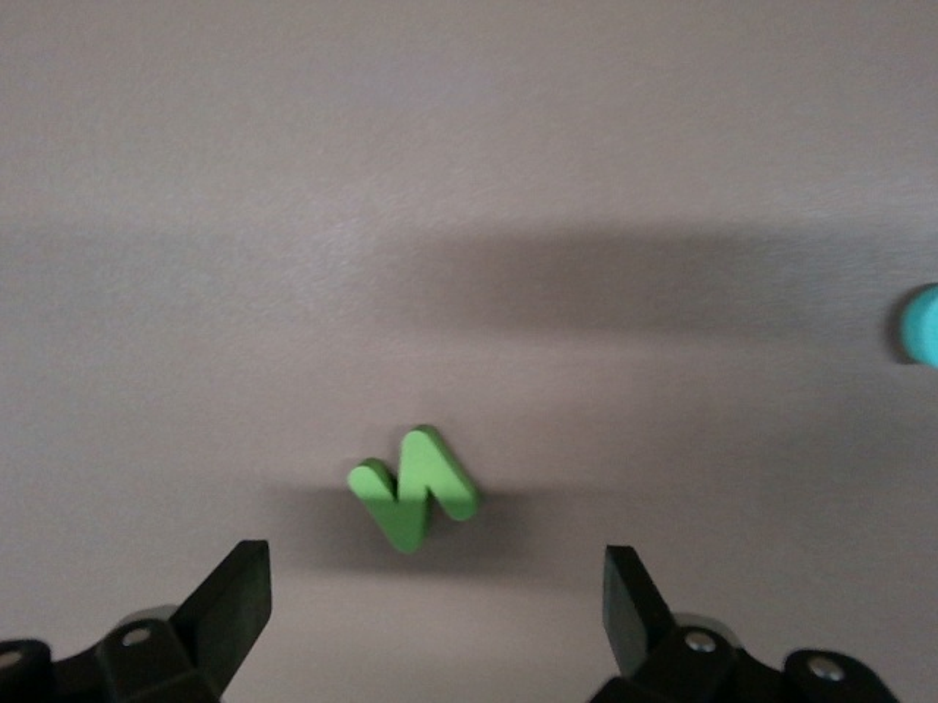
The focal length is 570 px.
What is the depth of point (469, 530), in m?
0.181
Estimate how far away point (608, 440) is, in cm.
17.3
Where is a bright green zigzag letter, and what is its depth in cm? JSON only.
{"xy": [431, 472], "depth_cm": 17.2}
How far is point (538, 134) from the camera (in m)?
0.160
